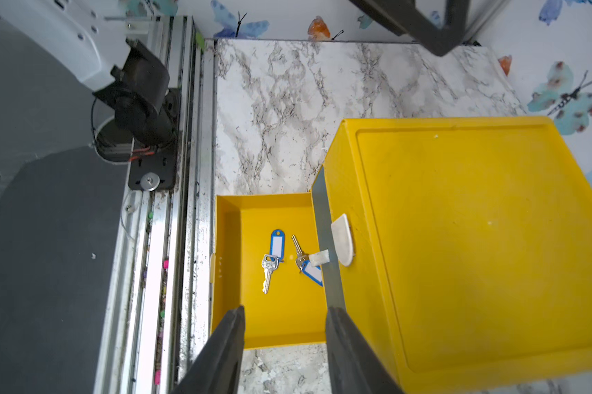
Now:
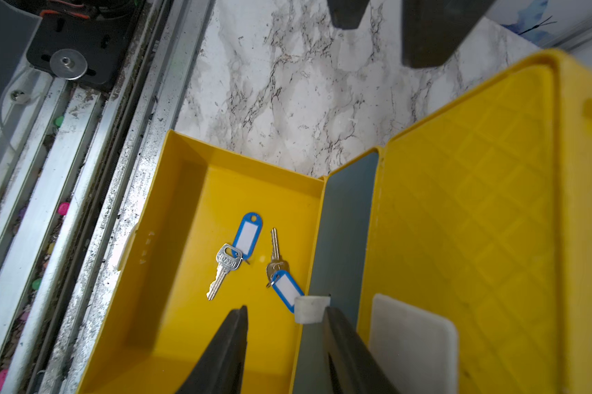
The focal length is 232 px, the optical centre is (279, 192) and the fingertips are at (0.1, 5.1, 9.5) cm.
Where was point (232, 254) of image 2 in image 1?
[271, 259]
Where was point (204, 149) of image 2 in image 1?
[236, 200]
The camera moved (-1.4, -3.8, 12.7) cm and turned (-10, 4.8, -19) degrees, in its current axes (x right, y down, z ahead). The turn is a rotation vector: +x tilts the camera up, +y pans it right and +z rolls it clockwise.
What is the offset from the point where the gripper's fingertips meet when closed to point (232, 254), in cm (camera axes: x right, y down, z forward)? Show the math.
In image 1: (271, 259)
Lens distortion: small
Without the rotation = (271, 259) rotated by (10, -4.8, 19) degrees = (238, 209)
Disparity in y = 209 − 254 = -45 px
Pixels from centre = 209 − 192 = 17 px
Depth = (focal length × move down − pixels from centre × move ahead) / disparity = (232 × (-3.8) − 17 × 12.7) / (-45) = (-881.6 − 215.9) / (-45) = -1097.5 / (-45) = 24.4 cm
Right of the camera ≈ -4.9 cm
Down from the camera ≈ 6.1 cm
From the fingertips = (right, down, depth) − fingertips = (-4.9, 6.1, 24.4) − (0.1, 5.1, 9.5) = (-5.0, 1.0, 14.9) cm
If I closed now, would that point be between the fingertips? no
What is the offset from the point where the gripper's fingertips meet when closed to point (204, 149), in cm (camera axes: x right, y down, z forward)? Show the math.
In image 1: (236, 200)
Lens distortion: small
Without the rotation = (236, 200) rotated by (10, -4.8, 19) degrees = (222, 141)
Disparity in x = 222 − 204 = 18 px
Pixels from centre = 222 − 279 = -57 px
Depth = (focal length × move right − pixels from centre × move ahead) / disparity = (232 × (-1.4) − (-57) × 12.7) / 18 = (-324.8 − (-723.9)) / 18 = 399.1 / 18 = 22.2 cm
Right of the camera ≈ -7.2 cm
Down from the camera ≈ -3.8 cm
From the fingertips = (right, down, depth) − fingertips = (-7.2, -3.8, 22.2) − (0.1, 5.1, 9.5) = (-7.3, -8.9, 12.7) cm
If I closed now, would that point be between the fingertips? no
